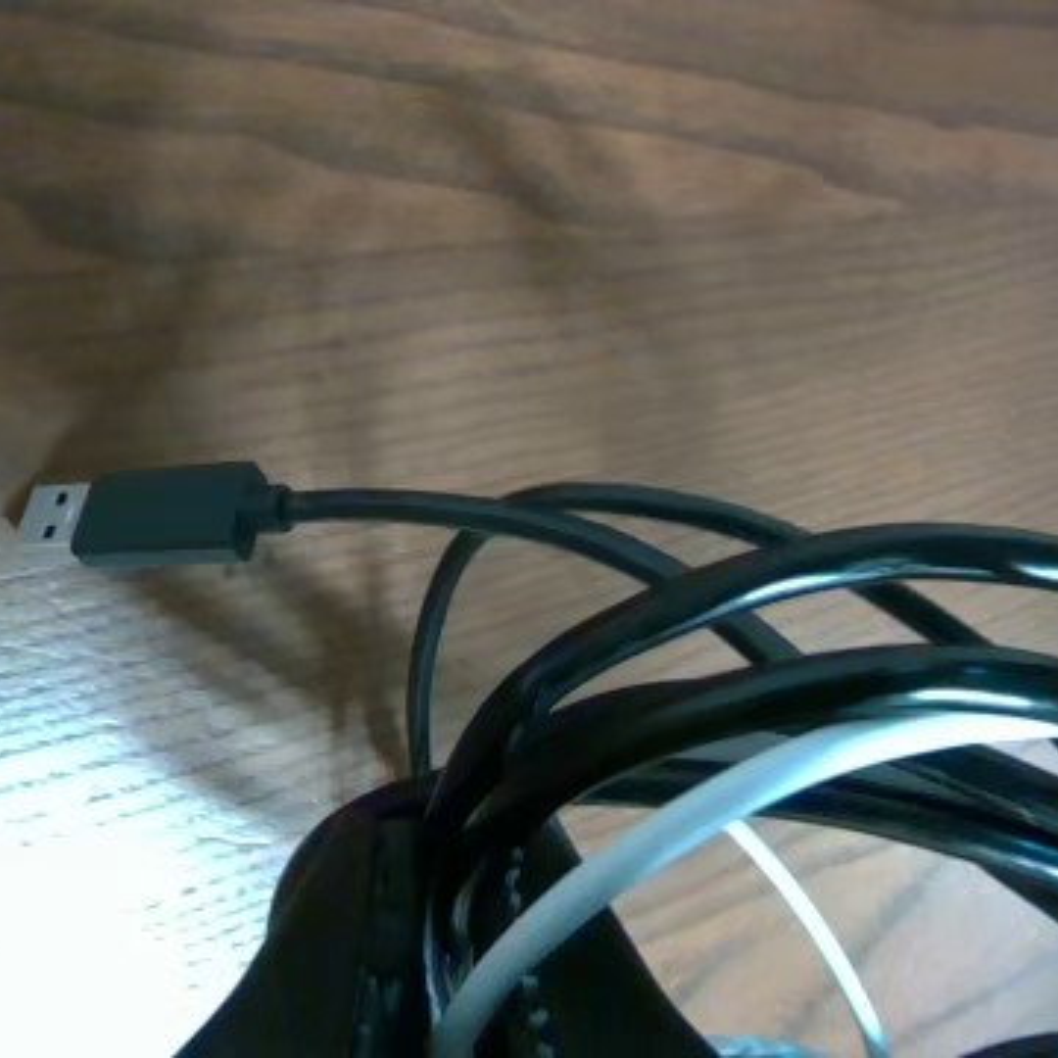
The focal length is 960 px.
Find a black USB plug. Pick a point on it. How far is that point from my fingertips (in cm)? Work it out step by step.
Where the fingertips would meet: at (443, 868), depth ≈ 9.5 cm
Black USB plug: at (174, 515), depth ≈ 14.8 cm
Ahead = object depth - fingertip depth = 14.8 - 9.5 = 5.3 cm
Right of the fingertips ≈ -4.2 cm
Down from the fingertips ≈ -3.6 cm
Total distance = √(ahead² + right² + down²) = √(5.3² + (-4.2)² + (-3.6)²) = 7.7 cm
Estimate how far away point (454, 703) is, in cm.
19.8
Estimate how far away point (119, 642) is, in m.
0.16
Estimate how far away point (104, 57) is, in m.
0.15
